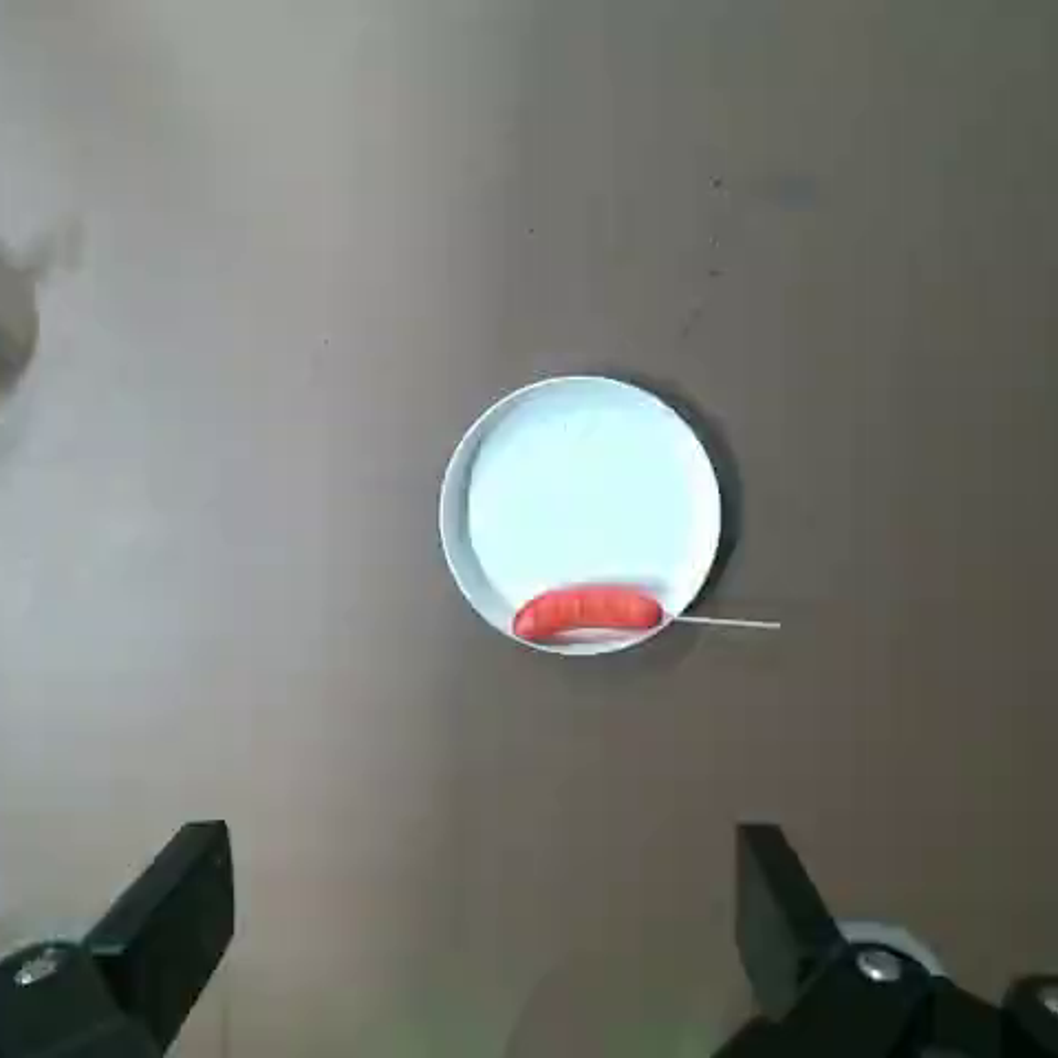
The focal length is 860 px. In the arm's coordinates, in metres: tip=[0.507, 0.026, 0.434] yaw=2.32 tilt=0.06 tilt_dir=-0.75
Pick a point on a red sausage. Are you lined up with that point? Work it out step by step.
Red sausage: pixel (560, 611)
Spot straight below the gripper: (565, 538)
Offset right in the image ≈ -0.002 m
Offset up in the image ≈ -0.045 m
Image right, in the arm's axes = (cos(yaw), sin(yaw)) = (cos(2.32), sin(2.32)) = (-0.681, 0.732)
Image up, in the arm's axes = (-sin(yaw), cos(yaw)) = (-0.732, -0.681)
Move = offset right × image right + offset up × image up = -0.002 × (-0.681, 0.732) + (-0.045) × (-0.732, -0.681) = (0.034, 0.029) m
Target = tip + move = (0.507, 0.026) + (0.034, 0.029) = (0.541, 0.055) m
Distance to move = √(0.034² + 0.029²) = 0.045 m
Lined up (within 0.02 m)? 0.045 ≥ 0.02, so no
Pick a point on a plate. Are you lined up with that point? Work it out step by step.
Plate: pixel (580, 483)
Spot straight below the gripper: (565, 538)
Offset right in the image ≈ 0.011 m
Offset up in the image ≈ 0.036 m
Image right, in the arm's axes = (cos(yaw), sin(yaw)) = (cos(2.32), sin(2.32)) = (-0.681, 0.732)
Image up, in the arm's axes = (-sin(yaw), cos(yaw)) = (-0.732, -0.681)
Move = offset right × image right + offset up × image up = 0.011 × (-0.681, 0.732) + 0.036 × (-0.732, -0.681) = (-0.034, -0.016) m
Target = tip + move = (0.507, 0.026) + (-0.034, -0.016) = (0.473, 0.010) m
Distance to move = √((-0.034)² + (-0.016)²) = 0.038 m
Lined up (within 0.02 m)? 0.038 ≥ 0.02, so no
